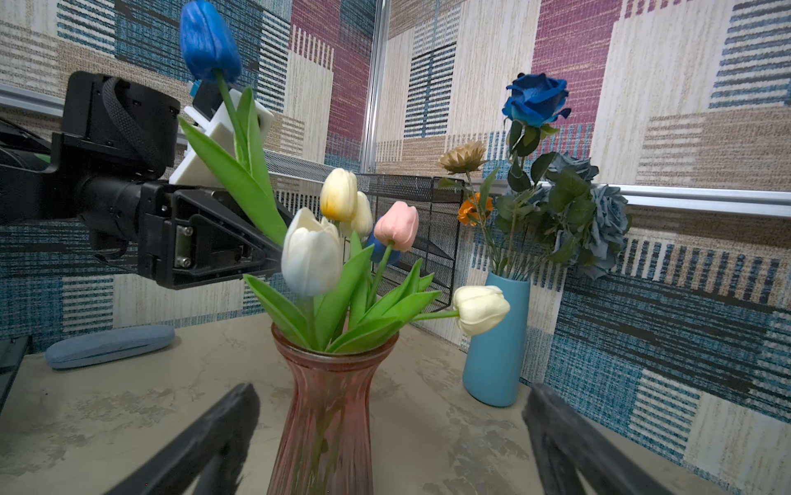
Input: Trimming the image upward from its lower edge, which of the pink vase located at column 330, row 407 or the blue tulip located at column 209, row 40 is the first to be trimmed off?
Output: The pink vase
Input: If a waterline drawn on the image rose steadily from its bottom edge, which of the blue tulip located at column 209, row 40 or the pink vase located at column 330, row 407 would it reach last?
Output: The blue tulip
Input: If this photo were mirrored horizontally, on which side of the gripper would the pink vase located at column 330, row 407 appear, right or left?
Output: Right
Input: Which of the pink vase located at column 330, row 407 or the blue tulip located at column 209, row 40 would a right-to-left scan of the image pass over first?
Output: The pink vase
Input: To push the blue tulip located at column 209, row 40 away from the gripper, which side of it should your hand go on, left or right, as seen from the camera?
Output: Right
